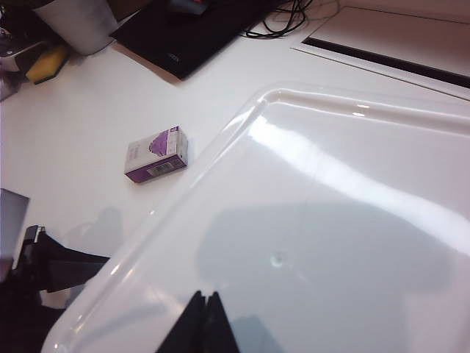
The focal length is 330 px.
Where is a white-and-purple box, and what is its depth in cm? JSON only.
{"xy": [160, 154], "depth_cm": 40.2}
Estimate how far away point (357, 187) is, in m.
0.306
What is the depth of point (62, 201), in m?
0.467
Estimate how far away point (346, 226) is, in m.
0.286
